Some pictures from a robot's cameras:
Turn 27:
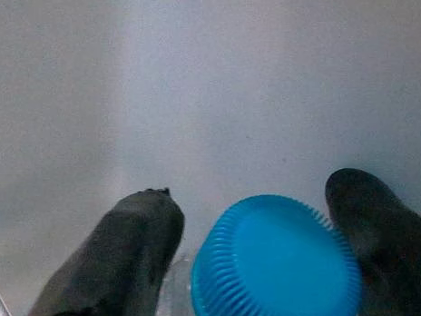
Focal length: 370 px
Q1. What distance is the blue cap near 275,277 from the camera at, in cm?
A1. About 7.0 cm

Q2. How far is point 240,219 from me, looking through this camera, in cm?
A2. About 7.8 cm

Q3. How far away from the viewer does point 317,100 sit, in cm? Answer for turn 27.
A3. About 10.3 cm

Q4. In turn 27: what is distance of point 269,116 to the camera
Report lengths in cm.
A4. About 11.2 cm

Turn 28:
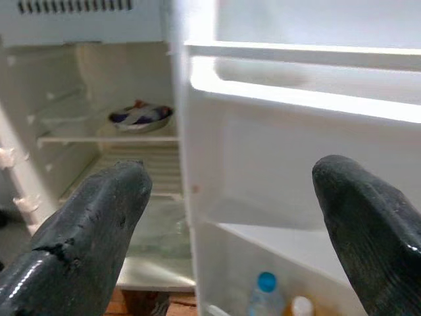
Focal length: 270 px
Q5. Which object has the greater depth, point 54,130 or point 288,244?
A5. Point 54,130

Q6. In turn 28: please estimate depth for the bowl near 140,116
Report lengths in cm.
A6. About 63.9 cm

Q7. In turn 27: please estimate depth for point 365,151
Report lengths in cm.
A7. About 10.0 cm

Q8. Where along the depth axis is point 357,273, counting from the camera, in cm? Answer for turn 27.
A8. About 7.6 cm

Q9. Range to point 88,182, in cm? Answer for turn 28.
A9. About 7.4 cm

